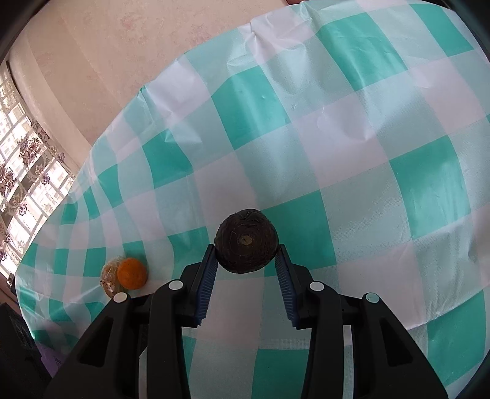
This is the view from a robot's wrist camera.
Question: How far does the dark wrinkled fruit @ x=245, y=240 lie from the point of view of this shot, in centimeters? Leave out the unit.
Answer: 11.4

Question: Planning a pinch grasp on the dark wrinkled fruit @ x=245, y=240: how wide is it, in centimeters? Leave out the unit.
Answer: 4.0

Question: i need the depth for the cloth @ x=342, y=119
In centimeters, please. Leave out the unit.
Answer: 11.6

